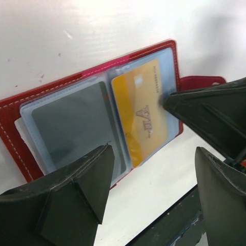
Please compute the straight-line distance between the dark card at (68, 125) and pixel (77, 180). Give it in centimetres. Roughly 7.2 cm.
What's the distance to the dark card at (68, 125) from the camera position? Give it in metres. Roughly 0.158 m.
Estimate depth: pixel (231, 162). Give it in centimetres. Roughly 17.0 cm.
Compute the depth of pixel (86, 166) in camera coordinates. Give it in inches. Roughly 4.2 in.
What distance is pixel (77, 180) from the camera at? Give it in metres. Roughly 0.092 m.
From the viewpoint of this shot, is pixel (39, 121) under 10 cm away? No.
